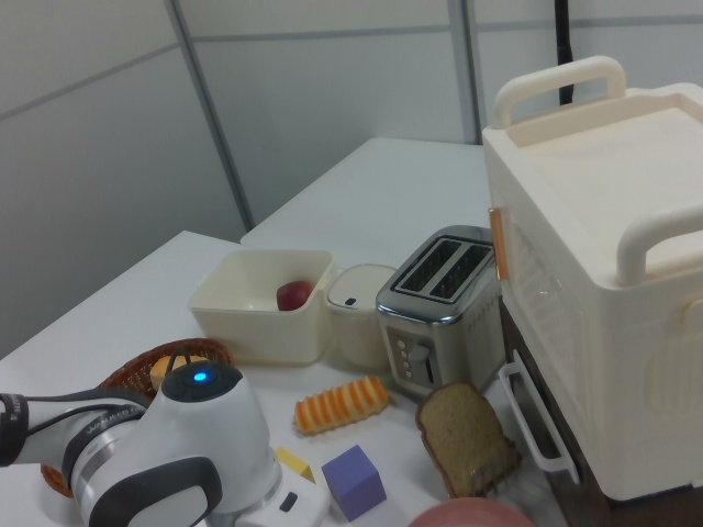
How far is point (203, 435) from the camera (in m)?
0.579
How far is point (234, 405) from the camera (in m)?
0.589
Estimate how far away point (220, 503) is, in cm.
62.2
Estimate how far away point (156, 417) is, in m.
0.578
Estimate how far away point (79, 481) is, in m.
0.580
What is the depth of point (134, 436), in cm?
57.7
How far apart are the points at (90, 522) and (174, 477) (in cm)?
7.6
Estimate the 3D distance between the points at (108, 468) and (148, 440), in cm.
4.0
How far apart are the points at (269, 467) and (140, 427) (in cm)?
13.4
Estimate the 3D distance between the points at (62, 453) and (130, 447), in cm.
9.8
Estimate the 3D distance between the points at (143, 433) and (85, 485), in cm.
6.5
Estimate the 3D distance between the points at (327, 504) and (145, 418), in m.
0.201
